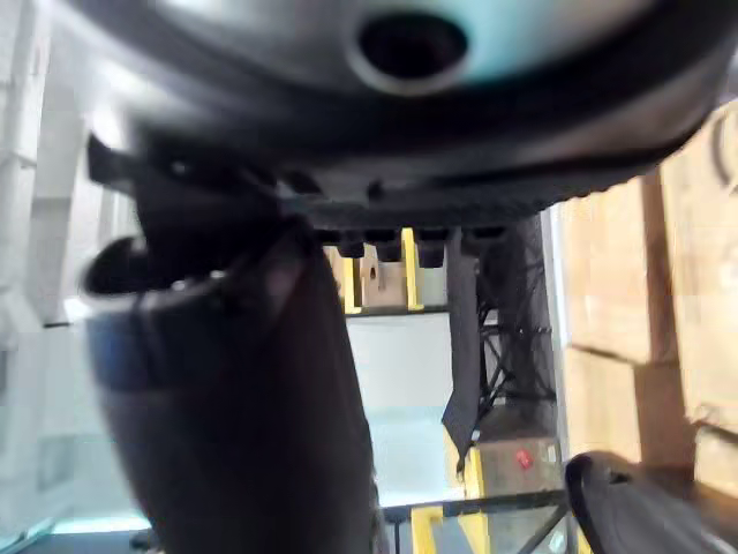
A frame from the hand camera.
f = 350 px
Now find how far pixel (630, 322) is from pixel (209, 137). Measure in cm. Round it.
41 centimeters
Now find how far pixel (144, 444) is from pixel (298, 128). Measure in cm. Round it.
5 centimeters
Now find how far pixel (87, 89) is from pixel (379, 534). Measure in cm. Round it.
11 centimeters
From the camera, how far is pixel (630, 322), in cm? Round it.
35 centimeters
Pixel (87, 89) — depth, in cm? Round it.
4 centimeters
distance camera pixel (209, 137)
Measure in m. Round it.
0.05 meters
